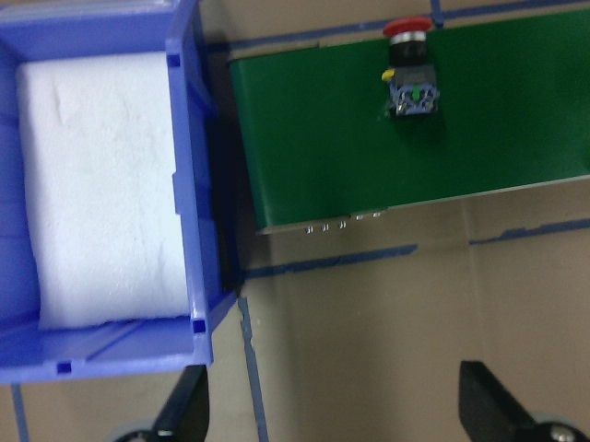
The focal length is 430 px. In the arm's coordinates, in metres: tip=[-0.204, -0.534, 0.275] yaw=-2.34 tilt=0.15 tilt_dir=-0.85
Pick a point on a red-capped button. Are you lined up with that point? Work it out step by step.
Red-capped button: at (415, 23)
Where the gripper would land: (309, 288)
Error right in the picture ≈ 0.094 m
Error up in the picture ≈ 0.235 m
Picture right, in the arm's axes = (cos(yaw), sin(yaw)) = (cos(-2.34), sin(-2.34)) = (-0.696, -0.718)
Picture up, in the arm's axes = (-sin(yaw), cos(yaw)) = (0.718, -0.696)
Move = error right · picture right + error up · picture up = 0.094 · (-0.696, -0.718) + 0.235 · (0.718, -0.696) = (0.103, -0.231) m
Target = tip + move = (-0.204, -0.534) + (0.103, -0.231) = (-0.101, -0.765) m
Distance to move = √(0.103² + (-0.231)²) = 0.253 m
Lined up (within 0.02 m)? 0.253 ≥ 0.02, so no
